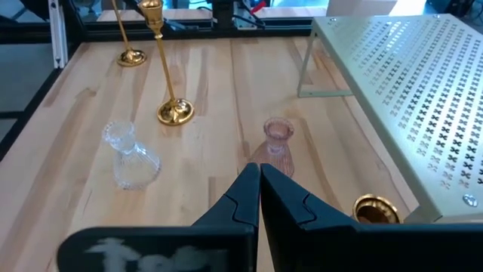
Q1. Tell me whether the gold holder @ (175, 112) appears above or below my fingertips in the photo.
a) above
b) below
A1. a) above

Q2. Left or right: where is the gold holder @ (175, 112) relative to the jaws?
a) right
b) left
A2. b) left

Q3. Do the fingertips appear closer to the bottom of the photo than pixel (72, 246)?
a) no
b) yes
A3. a) no

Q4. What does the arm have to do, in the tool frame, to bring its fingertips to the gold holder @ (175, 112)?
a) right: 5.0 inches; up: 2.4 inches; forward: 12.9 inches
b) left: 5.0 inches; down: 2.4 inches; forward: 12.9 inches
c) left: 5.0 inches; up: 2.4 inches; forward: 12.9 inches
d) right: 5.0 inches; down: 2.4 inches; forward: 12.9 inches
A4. b) left: 5.0 inches; down: 2.4 inches; forward: 12.9 inches

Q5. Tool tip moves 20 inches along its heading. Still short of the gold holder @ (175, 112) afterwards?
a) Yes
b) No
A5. b) No

